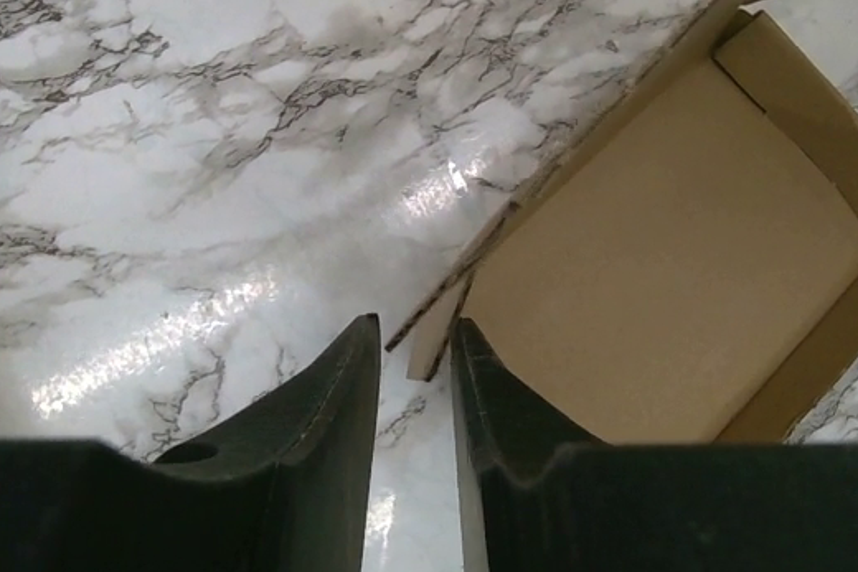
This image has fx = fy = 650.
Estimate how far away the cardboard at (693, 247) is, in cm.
27.2
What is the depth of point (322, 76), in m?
0.273
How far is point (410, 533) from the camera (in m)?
0.260
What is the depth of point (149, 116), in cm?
25.8
